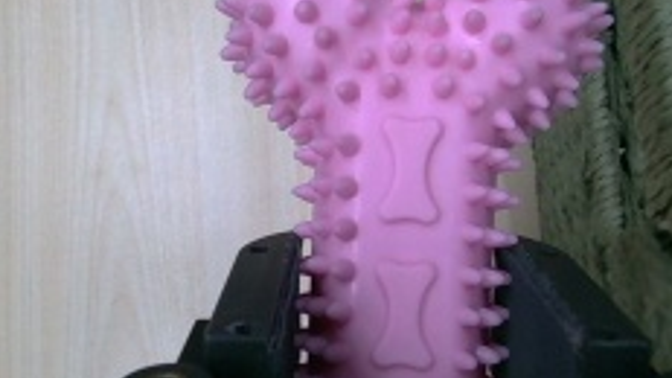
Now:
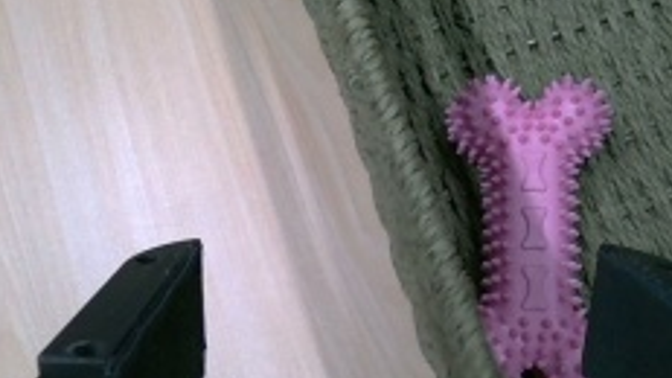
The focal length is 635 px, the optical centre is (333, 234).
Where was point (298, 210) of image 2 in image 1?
hidden
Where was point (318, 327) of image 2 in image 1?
out of view
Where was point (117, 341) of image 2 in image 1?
on the gripper
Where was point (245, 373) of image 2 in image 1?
out of view
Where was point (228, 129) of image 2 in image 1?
hidden
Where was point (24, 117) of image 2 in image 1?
[183, 72]
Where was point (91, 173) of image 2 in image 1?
[243, 152]
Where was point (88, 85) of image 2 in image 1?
hidden
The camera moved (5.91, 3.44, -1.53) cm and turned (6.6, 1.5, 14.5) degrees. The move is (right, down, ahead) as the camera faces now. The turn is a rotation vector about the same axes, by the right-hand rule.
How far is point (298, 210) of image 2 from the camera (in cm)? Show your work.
Match in image 1: hidden, so can't triangulate
Depth by eye ≈ 26.2 cm
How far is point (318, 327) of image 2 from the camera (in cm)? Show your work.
Match in image 1: out of view, so can't triangulate
Depth by eye ≈ 25.2 cm
